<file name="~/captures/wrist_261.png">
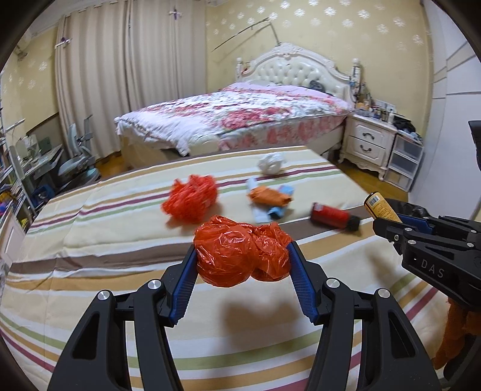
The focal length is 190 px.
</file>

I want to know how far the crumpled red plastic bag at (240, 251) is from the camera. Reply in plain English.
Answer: It's 9.9 cm away.
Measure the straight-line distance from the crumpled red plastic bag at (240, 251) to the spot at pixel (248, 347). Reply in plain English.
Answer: Approximately 9.6 cm.
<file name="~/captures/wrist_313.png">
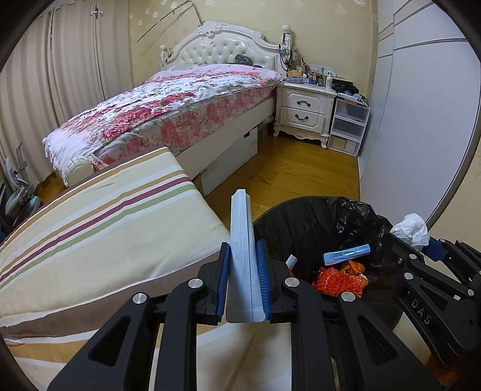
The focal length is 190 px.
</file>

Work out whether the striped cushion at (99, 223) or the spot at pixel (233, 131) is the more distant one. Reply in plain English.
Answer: The spot at pixel (233, 131).
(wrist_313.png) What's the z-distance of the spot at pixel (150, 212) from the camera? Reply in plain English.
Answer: The camera is 19.6 cm from the spot at pixel (150, 212).
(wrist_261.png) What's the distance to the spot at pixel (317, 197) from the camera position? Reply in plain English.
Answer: It's 27.2 cm away.
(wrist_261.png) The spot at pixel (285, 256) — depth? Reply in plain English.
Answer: It's 10.3 cm away.
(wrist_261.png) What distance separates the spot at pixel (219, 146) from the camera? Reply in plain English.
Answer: About 56.7 cm from the camera.
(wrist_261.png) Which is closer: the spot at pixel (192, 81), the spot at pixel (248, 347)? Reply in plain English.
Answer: The spot at pixel (248, 347) is the nearer one.
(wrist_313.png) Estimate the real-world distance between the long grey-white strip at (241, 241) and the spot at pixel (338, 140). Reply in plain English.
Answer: The distance is about 174.8 cm.
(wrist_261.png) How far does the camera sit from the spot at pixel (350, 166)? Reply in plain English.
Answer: About 168.3 cm from the camera.
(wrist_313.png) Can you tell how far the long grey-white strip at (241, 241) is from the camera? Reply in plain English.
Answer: Depth: 12.1 cm.
